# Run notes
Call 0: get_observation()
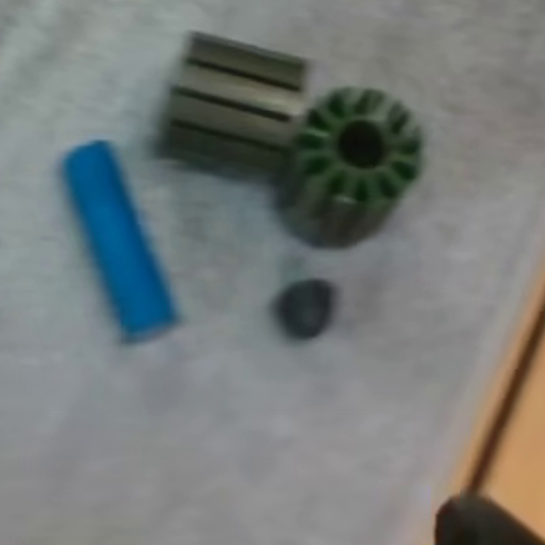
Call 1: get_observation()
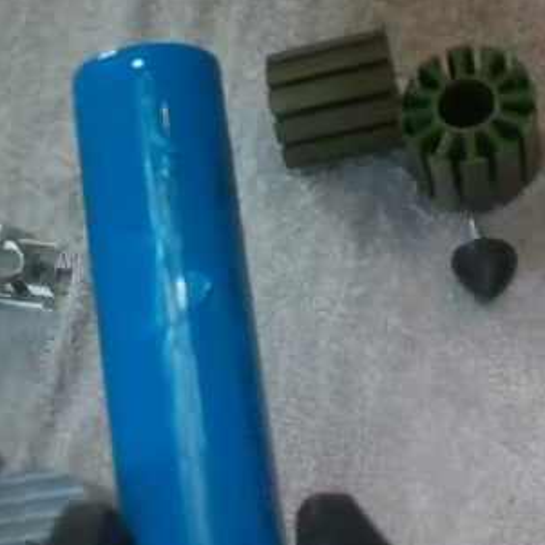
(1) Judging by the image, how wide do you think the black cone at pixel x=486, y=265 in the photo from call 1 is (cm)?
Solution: 1.9 cm
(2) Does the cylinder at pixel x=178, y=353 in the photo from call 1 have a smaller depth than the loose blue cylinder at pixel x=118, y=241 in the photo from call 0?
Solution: Yes
